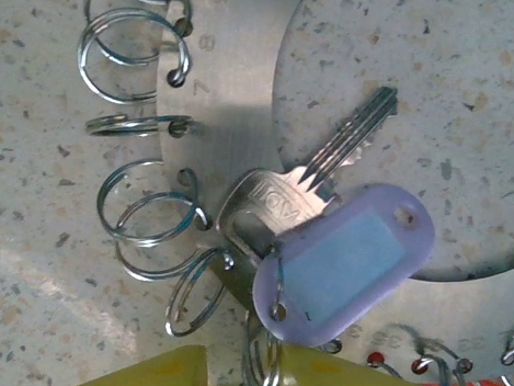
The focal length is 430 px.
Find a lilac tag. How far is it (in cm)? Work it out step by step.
Pixel: (345, 257)
Edges: (263, 324), (415, 198)
Apparent size = sqrt((415 - 263)^2 + (324 - 198)^2) = 197 px
Physical size: about 4.9 cm
Distance = focal length * physical size / apparent size = 430 * 4.9 / 197 = 10.7 cm
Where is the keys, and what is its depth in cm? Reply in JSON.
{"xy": [307, 176], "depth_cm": 10.5}
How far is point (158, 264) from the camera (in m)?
0.108
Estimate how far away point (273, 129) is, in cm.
10.4
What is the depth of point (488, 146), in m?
0.105
